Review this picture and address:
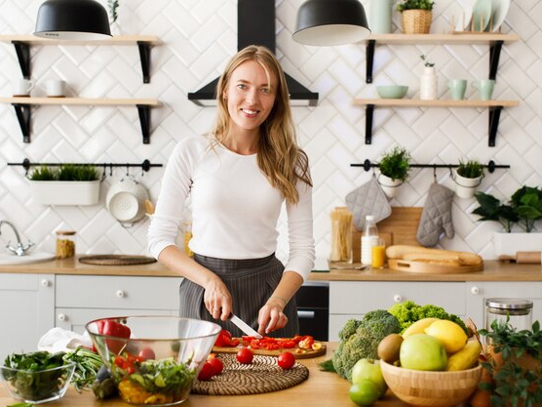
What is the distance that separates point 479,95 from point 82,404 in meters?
3.08

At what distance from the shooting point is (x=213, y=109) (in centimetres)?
409

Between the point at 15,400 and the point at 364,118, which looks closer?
the point at 15,400

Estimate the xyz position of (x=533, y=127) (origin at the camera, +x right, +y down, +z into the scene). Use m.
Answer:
(1.44, -0.42, 4.06)

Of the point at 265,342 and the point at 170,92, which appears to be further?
the point at 170,92

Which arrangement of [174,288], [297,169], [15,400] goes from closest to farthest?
1. [15,400]
2. [297,169]
3. [174,288]

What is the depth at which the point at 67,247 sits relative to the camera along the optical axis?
3.96 meters

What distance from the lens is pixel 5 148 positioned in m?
4.18

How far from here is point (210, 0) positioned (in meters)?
4.08

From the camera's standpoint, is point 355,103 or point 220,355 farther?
point 355,103

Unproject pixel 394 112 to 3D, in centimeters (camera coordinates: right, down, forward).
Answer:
(68, -50, 406)

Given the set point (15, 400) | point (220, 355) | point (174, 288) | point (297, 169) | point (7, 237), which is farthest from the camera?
point (7, 237)

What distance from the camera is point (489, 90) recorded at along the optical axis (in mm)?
3867

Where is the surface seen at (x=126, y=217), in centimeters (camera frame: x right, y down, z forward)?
(-80, 8, 406)

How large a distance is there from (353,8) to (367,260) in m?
1.73

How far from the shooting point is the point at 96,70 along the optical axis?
162 inches

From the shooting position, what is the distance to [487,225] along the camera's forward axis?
4086 millimetres

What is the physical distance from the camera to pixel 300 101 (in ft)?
12.6

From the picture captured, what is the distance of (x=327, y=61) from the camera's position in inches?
160

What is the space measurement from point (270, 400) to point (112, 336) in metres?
0.36

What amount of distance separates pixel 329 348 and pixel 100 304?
182 cm

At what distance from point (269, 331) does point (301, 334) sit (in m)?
1.39

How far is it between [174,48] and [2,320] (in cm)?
170
